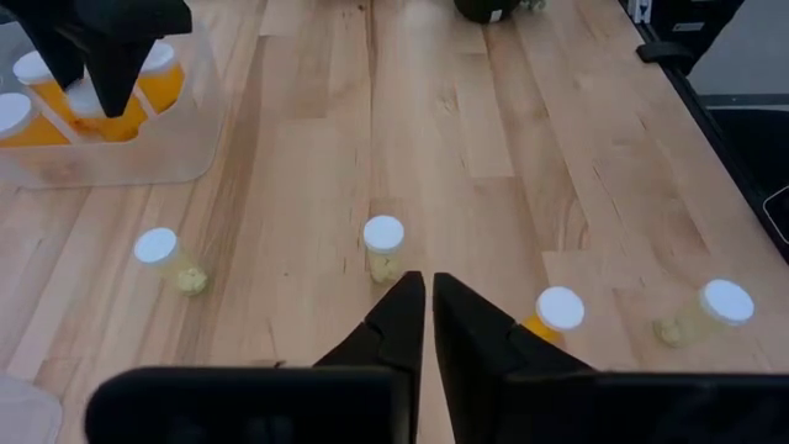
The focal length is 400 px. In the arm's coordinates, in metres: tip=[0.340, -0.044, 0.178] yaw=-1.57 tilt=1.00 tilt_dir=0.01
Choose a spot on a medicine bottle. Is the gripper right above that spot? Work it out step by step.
Medicine bottle: at (160, 253)
Going straight down, the gripper lands at: (417, 430)
Offset right in the image: about -0.166 m
Offset up in the image: about 0.089 m
Image right, in the arm's axes = (cos(yaw), sin(yaw)) = (cos(-1.57), sin(-1.57)) = (0.001, -1.000)
Image up, in the arm's axes = (-sin(yaw), cos(yaw)) = (1.000, 0.001)
Move = offset right * image right + offset up * image up = -0.166 * (0.001, -1.000) + 0.089 * (1.000, 0.001) = (0.089, 0.166) m
Goal = tip + move = (0.340, -0.044) + (0.089, 0.166) = (0.429, 0.122) m
Distance to move = sqrt(0.089^2 + 0.166^2) = 0.188 m
Lined up (within 0.02 m)? 0.188 >= 0.02, so no
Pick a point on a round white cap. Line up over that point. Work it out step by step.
Round white cap: at (560, 304)
Going straight down, the gripper lands at: (417, 430)
Offset right in the image: about 0.084 m
Offset up in the image: about 0.056 m
Image right, in the arm's axes = (cos(yaw), sin(yaw)) = (cos(-1.57), sin(-1.57)) = (0.001, -1.000)
Image up, in the arm's axes = (-sin(yaw), cos(yaw)) = (1.000, 0.001)
Move = offset right * image right + offset up * image up = 0.084 * (0.001, -1.000) + 0.056 * (1.000, 0.001) = (0.056, -0.084) m
Goal = tip + move = (0.340, -0.044) + (0.056, -0.084) = (0.396, -0.128) m
Distance to move = sqrt(0.056^2 + (-0.084)^2) = 0.101 m
Already lined up (within 0.02 m)? 0.101 >= 0.02, so no
